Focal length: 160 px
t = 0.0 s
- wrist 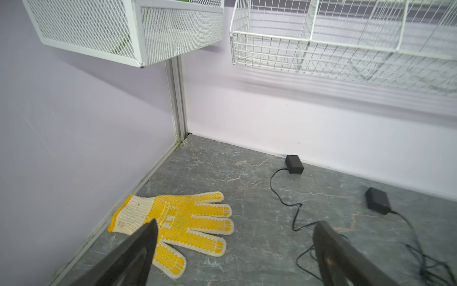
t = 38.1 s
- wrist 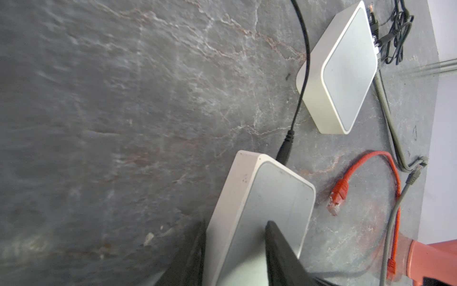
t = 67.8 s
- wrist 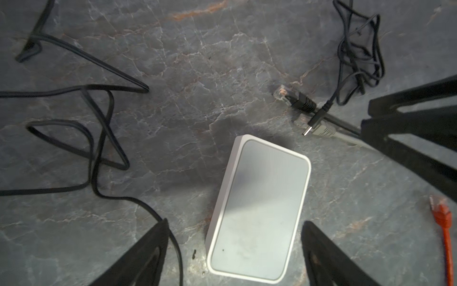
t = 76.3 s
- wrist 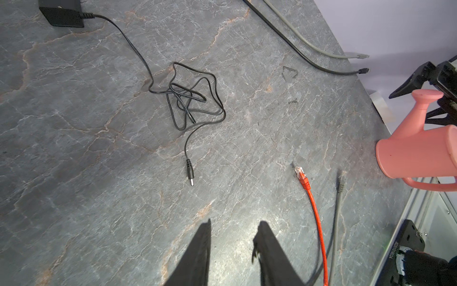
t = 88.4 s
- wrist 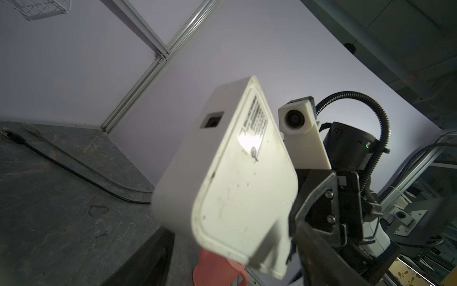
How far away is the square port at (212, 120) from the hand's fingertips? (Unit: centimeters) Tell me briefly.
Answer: Estimated at 6.4 cm.
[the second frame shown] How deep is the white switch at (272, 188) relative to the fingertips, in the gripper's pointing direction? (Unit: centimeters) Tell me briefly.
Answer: Looks like 0.8 cm.
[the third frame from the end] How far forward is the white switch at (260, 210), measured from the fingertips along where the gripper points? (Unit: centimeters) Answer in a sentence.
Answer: That'd be 3.3 cm.
